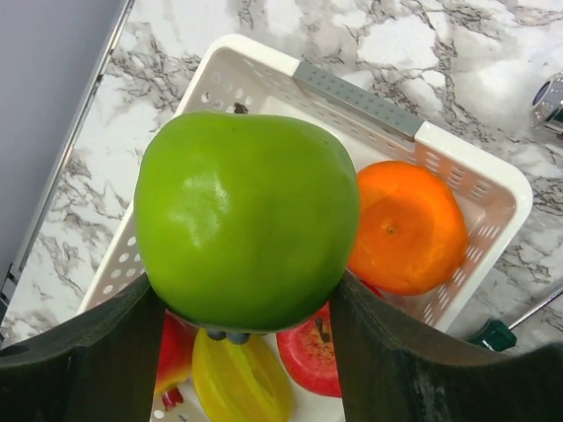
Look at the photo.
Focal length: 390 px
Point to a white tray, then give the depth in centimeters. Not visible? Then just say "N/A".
column 362, row 100, 21.1 cm
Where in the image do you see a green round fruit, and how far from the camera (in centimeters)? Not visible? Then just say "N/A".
column 244, row 218, 9.6 cm
